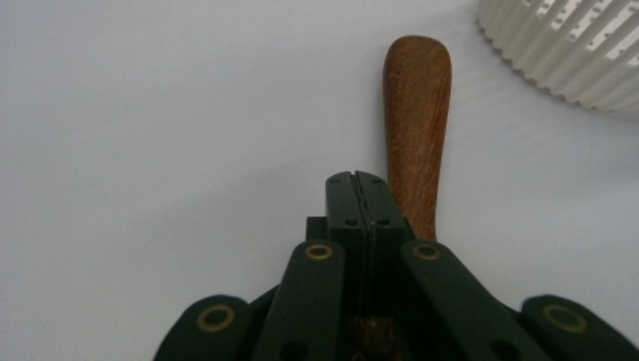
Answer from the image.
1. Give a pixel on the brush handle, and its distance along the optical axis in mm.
<418, 91>, 141 mm
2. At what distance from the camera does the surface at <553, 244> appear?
131 mm.
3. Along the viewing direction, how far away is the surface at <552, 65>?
145 mm.
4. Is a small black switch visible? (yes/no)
No.
